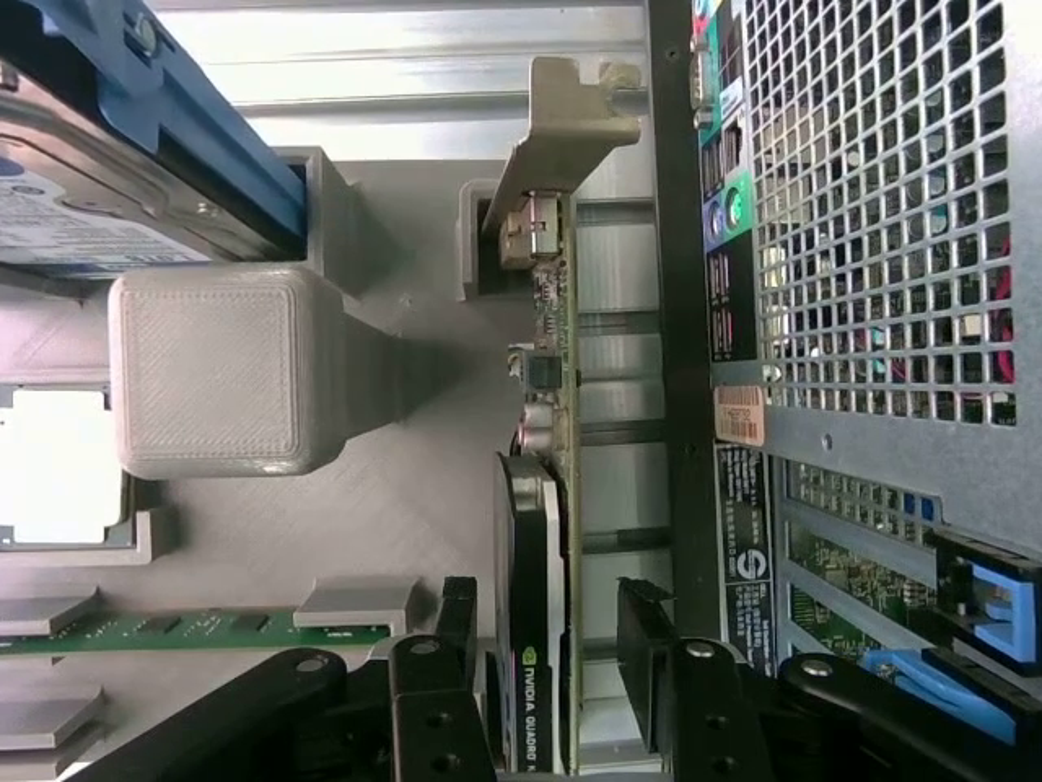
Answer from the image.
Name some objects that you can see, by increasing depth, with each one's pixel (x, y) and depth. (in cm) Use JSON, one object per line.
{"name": "gray plastic block", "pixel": [230, 370], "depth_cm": 8.4}
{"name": "hard drive", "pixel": [118, 152], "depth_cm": 10.4}
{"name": "hard drive", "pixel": [529, 522], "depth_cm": 15.0}
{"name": "gray plastic block", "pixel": [44, 611], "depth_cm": 20.4}
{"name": "green memory module", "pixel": [199, 629], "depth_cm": 20.8}
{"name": "gray plastic block", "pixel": [46, 717], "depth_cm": 20.9}
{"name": "gray plastic block", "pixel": [336, 601], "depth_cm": 21.2}

